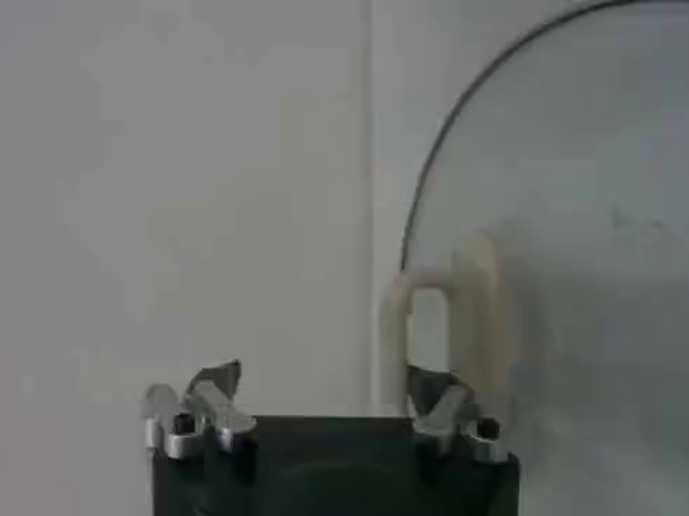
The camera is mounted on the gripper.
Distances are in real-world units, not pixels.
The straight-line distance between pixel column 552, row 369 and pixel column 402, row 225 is 18.4 cm.
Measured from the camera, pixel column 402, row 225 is 37.0 cm away.
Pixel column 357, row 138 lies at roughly 43.7 cm from the camera.
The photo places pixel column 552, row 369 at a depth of 20.7 cm.
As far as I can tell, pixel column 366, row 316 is 44.9 cm from the camera.
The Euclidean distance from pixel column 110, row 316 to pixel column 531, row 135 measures 35.3 cm.
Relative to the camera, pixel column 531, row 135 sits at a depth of 21.2 cm.
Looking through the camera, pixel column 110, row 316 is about 38.8 cm away.
